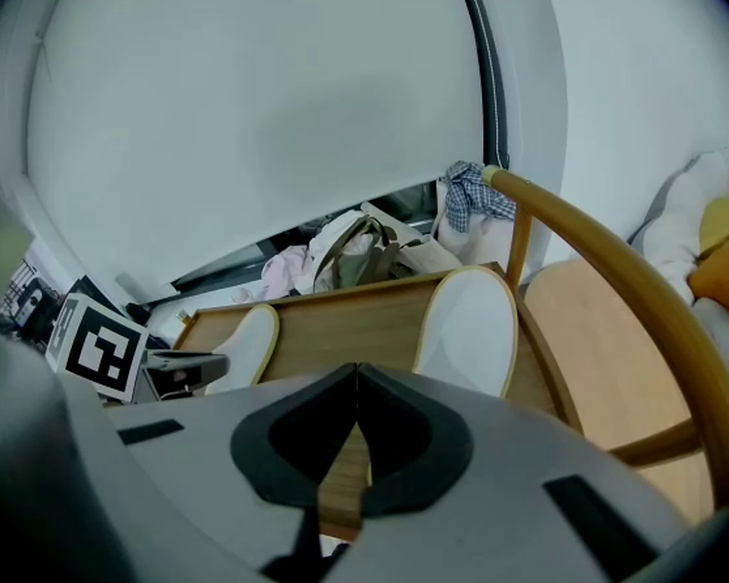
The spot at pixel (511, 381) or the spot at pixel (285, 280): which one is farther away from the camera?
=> the spot at pixel (285, 280)
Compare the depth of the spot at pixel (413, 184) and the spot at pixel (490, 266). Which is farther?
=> the spot at pixel (413, 184)
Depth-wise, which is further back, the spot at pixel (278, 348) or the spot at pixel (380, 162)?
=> the spot at pixel (380, 162)
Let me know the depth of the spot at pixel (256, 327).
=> approximately 305 mm
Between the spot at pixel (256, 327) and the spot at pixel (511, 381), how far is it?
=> approximately 354 mm
